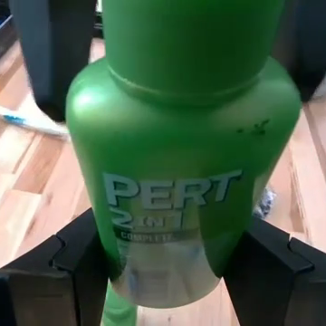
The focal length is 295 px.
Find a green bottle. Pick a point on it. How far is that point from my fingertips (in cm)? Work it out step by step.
Where the fingertips would meet: pixel (164, 216), depth: about 11.0 cm
Green bottle: pixel (185, 137), depth: about 4.7 cm
Ahead = object depth - fingertip depth = 4.7 - 11.0 = -6.3 cm
Right of the fingertips: about -0.2 cm
Down from the fingertips: about -2.4 cm
Total distance = sqrt(ahead^2 + right^2 + down^2) = sqrt((-6.3)^2 + (-0.2)^2 + (-2.4)^2) = 6.7 cm
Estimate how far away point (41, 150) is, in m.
0.39
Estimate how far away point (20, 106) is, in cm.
44.9
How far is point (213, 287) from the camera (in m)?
0.10
